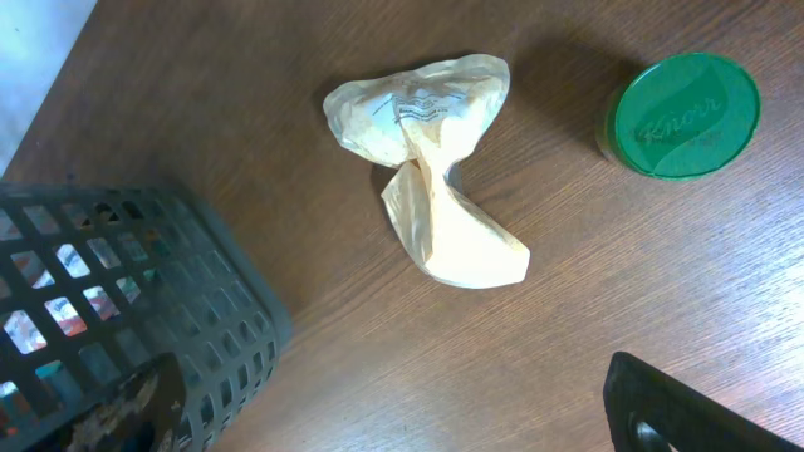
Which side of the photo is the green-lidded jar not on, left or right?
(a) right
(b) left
b
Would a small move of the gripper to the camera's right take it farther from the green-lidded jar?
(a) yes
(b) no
b
